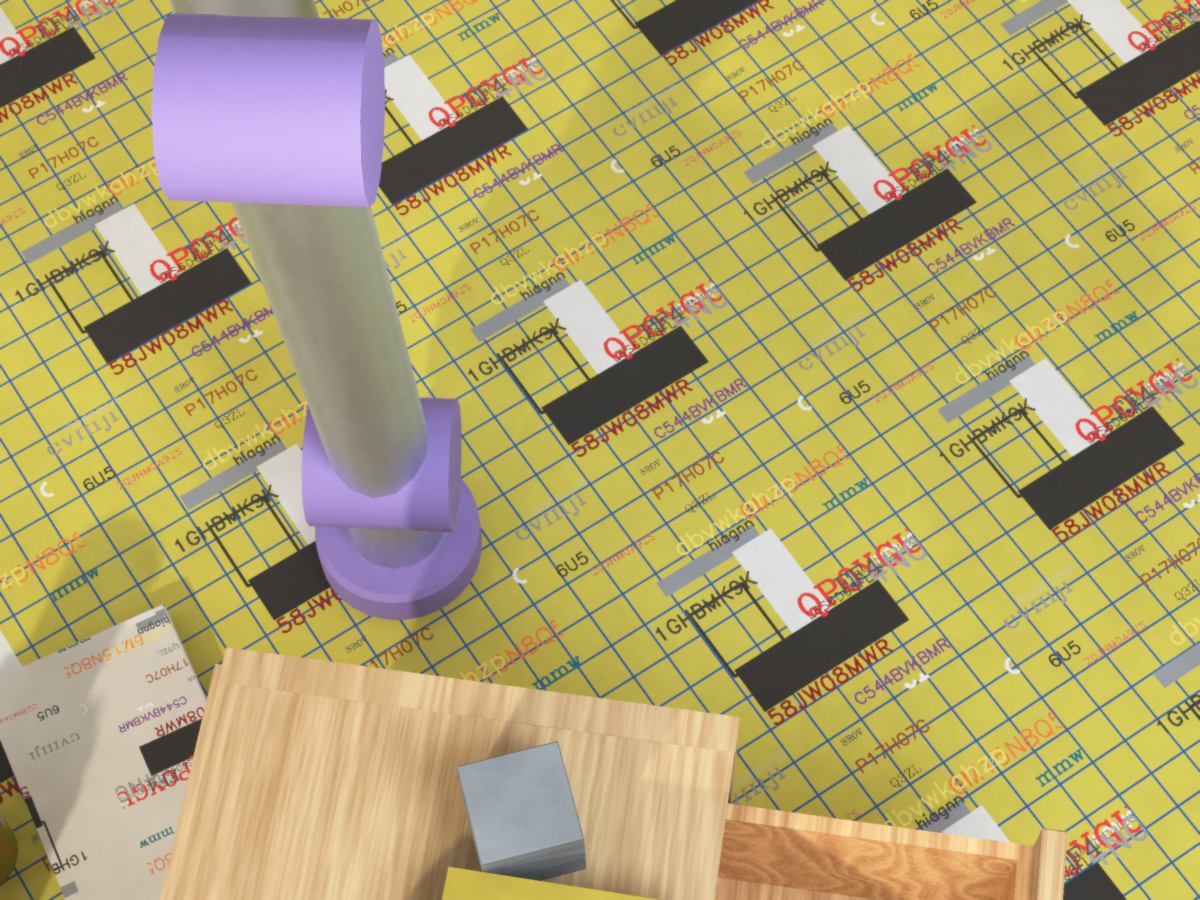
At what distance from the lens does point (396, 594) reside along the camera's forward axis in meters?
1.51

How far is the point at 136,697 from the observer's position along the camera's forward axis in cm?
149.9

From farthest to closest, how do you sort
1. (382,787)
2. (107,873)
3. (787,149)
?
(787,149), (107,873), (382,787)

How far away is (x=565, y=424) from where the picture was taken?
5.240 ft

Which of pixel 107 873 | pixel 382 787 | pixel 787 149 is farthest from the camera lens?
pixel 787 149

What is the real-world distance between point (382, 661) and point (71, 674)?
7.40 inches

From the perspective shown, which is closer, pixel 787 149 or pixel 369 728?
pixel 369 728

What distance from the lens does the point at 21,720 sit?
149.3 cm

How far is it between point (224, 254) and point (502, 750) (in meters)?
0.59

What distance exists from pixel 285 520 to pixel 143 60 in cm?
37.3

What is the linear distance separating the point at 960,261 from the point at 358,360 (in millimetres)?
558

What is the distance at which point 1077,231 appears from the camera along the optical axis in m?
1.66

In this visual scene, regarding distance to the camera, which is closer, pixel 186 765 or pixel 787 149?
pixel 186 765

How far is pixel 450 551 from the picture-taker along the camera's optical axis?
152.0cm

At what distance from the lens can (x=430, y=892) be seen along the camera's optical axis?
114.7 cm

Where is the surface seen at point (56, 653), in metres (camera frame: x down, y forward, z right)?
(0.124, 1.512, -0.331)

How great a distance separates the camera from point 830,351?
1618mm

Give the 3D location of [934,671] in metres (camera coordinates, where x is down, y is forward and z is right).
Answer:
(0.135, 1.518, 0.204)

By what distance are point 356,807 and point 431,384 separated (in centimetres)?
49.3

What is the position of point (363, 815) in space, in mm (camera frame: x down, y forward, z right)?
(171, 1164, -111)

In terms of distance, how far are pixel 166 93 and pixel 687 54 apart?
30.56 inches

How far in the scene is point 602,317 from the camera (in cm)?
163.2
